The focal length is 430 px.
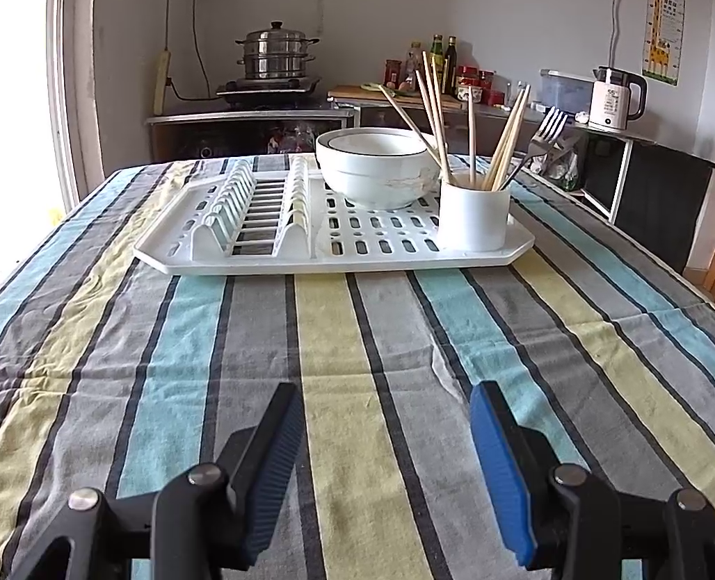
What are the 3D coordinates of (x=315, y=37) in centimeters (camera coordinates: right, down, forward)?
(-18.9, -104.5, 155.4)

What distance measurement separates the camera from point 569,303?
33.9 cm

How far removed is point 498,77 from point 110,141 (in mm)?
1508

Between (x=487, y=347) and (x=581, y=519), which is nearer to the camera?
(x=581, y=519)

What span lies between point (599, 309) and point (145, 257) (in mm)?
404

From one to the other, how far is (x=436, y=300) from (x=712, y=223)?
2169mm

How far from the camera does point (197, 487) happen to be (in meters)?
0.072

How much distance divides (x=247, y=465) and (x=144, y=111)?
151.5 centimetres

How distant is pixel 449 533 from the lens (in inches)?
6.64

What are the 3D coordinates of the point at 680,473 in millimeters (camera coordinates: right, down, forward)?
(186, 110, 180)

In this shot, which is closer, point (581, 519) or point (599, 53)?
point (581, 519)

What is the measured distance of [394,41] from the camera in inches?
60.98

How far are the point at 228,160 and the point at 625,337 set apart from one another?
632mm

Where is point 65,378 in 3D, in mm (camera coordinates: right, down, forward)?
(-201, 61, 239)

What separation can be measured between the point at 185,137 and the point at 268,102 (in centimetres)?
39.3

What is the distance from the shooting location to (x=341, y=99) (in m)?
1.272

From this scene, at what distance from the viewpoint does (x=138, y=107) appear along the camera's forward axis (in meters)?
1.210

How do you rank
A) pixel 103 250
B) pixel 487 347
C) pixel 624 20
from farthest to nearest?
pixel 624 20 > pixel 103 250 > pixel 487 347

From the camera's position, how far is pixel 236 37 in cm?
154.4

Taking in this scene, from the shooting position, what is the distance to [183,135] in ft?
4.805

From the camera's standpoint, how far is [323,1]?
147.5 centimetres

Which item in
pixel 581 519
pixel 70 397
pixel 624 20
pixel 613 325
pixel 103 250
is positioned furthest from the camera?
pixel 624 20
